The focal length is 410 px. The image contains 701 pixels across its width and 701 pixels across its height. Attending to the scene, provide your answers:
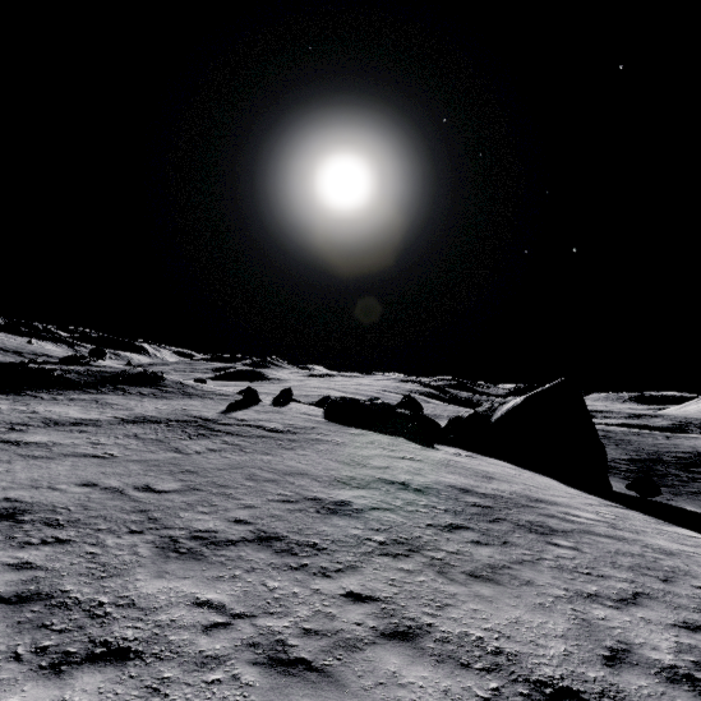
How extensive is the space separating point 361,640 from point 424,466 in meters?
12.4

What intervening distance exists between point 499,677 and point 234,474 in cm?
1080

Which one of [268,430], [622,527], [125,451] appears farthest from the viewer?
[268,430]

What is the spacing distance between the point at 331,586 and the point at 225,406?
25.2 metres

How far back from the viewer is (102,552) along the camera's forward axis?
8.22 m

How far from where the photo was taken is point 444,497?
13.7m

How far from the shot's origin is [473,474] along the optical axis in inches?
710

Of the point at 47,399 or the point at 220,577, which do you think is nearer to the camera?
the point at 220,577

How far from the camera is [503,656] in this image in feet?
19.0

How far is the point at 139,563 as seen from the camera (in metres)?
7.86

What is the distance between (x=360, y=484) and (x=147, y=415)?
54.7ft

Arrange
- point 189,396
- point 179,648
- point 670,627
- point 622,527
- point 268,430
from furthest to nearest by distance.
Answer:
point 189,396 > point 268,430 > point 622,527 > point 670,627 > point 179,648

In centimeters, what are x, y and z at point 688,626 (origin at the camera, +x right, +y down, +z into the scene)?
(592, 485, 685)

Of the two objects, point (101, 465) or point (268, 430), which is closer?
point (101, 465)

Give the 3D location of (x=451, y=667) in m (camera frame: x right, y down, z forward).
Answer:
(1.39, 4.35, 5.55)

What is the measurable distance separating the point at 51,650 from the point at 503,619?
6509 millimetres

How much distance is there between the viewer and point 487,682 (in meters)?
5.30

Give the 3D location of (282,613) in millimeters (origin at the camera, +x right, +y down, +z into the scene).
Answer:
(-1048, 4194, 6580)

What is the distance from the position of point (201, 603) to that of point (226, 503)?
4841 millimetres

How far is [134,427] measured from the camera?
21.7m

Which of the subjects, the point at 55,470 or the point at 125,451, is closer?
the point at 55,470

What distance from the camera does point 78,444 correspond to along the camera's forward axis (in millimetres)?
17114

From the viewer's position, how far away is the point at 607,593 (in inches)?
309
